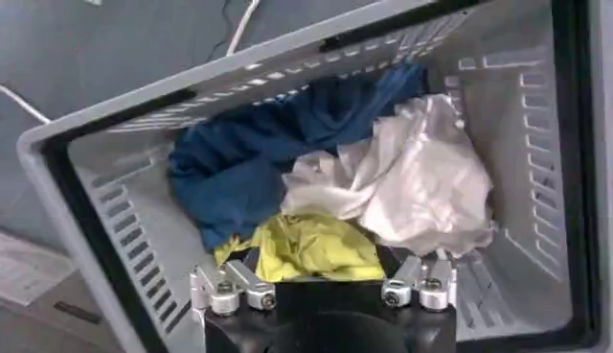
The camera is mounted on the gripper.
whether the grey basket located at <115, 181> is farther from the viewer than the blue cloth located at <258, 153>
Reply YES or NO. NO
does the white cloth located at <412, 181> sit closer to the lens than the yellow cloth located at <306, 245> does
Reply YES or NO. YES
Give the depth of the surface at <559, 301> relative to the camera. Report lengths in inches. That's 13.2 in.
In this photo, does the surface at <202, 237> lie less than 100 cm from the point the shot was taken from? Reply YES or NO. YES
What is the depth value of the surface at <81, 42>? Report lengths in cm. About 57.8 cm from the camera.
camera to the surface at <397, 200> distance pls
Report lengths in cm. Around 44.7 cm.
